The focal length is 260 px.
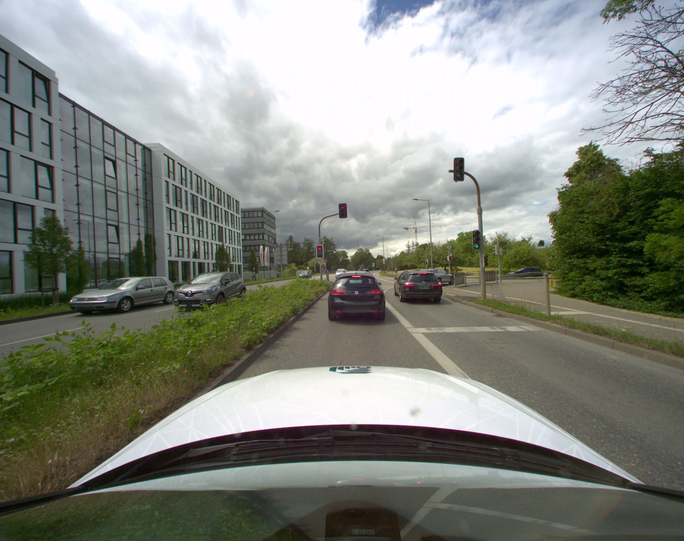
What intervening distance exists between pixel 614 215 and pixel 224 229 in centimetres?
5311

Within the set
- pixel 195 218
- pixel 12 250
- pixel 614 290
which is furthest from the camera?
pixel 195 218

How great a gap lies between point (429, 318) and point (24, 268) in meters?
28.2

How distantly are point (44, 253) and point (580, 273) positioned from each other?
30379mm

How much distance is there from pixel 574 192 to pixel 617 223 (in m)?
2.47

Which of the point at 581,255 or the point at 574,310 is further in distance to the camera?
the point at 581,255

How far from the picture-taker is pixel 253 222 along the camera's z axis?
75.7m

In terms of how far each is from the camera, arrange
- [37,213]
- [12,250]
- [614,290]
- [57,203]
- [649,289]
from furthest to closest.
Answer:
[57,203]
[37,213]
[12,250]
[614,290]
[649,289]

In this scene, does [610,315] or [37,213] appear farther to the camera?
[37,213]

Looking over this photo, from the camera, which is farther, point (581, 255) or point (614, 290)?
point (581, 255)

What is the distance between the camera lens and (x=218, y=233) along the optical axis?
48.0 metres

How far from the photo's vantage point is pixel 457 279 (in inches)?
760

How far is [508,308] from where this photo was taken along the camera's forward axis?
8.21m

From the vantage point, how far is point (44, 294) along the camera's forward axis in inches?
644

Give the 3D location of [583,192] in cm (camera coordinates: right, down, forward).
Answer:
(1108, -354, 1201)

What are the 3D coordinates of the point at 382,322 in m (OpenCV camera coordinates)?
(1.01, 1.51, 7.33)

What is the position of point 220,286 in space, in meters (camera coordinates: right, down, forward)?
(-5.54, 0.74, 11.18)

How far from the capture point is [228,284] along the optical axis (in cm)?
1194

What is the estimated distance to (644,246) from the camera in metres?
8.32

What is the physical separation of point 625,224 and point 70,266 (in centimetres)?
3063

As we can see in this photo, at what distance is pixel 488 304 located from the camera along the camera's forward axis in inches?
365

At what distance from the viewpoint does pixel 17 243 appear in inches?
729

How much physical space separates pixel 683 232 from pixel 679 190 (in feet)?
8.09
